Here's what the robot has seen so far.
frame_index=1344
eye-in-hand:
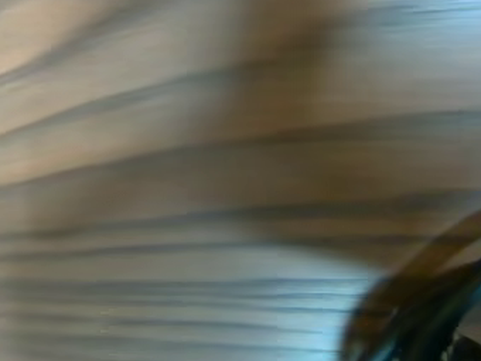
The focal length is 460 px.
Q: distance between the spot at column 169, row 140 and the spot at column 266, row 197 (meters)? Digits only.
0.023
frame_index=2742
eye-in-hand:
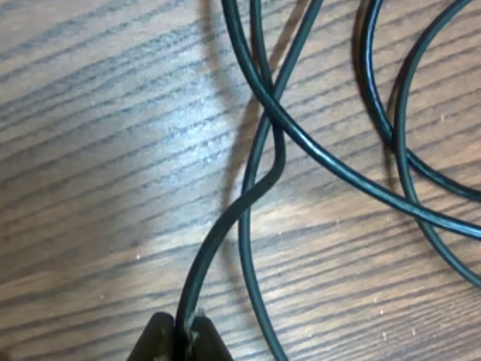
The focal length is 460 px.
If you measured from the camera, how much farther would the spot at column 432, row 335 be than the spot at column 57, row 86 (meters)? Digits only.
0.040
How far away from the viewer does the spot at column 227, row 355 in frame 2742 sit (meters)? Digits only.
0.074
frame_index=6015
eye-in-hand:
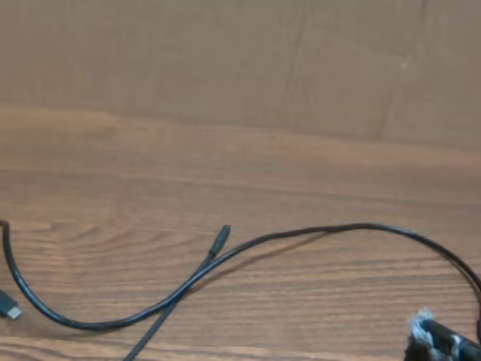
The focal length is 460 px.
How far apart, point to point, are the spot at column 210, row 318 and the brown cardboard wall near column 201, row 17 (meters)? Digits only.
0.375
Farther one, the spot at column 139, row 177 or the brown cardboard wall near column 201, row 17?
brown cardboard wall near column 201, row 17
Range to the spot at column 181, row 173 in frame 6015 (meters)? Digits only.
0.494
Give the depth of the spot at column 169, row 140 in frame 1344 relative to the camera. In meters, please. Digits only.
0.095
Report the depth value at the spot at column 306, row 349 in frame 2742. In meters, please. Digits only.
0.184
